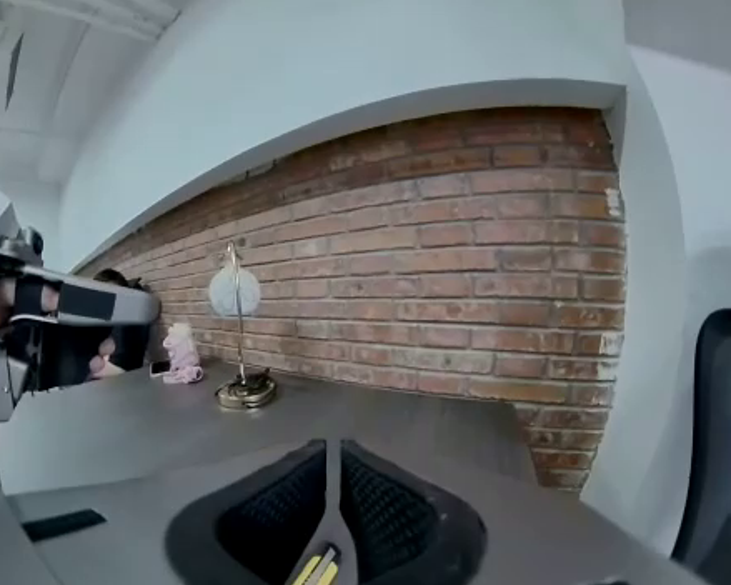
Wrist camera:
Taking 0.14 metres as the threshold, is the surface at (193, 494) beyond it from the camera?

yep

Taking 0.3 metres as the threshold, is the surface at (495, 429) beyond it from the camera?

yep

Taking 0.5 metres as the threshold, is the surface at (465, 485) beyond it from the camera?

nope

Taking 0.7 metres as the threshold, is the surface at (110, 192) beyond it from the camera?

yep

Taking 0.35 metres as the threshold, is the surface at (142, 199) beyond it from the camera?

yep

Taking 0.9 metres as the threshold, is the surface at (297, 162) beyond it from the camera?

nope

